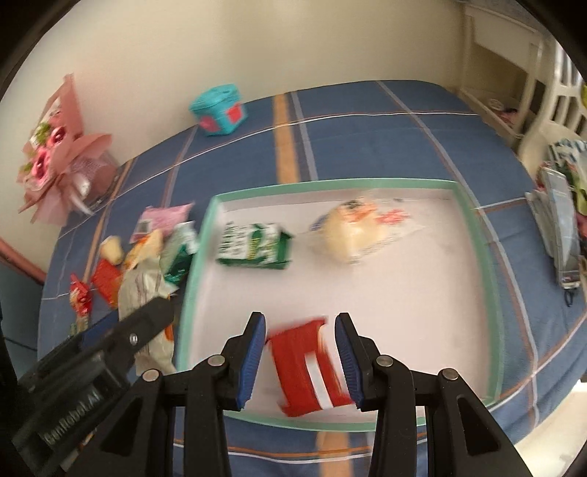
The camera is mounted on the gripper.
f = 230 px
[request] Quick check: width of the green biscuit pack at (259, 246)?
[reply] 1.7 inches or so.
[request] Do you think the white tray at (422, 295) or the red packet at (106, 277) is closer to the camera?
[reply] The white tray is closer.
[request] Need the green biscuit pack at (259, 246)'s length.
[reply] It's 2.8 inches long.
